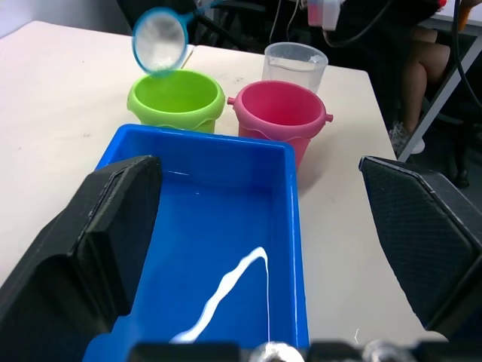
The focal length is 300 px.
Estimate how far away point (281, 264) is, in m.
0.235
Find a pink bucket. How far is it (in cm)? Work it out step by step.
Position in the image: (275, 109)
Edges: (238, 93), (314, 135)
Apparent size = √((314 − 238)² + (135 − 93)²) = 87 px
Real size ≈ 10.1 cm
Depth = focal length × real size / apparent size = 300 × 10.1 / 87 = 34.8 cm
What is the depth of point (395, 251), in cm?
8.0
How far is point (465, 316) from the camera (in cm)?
6.0
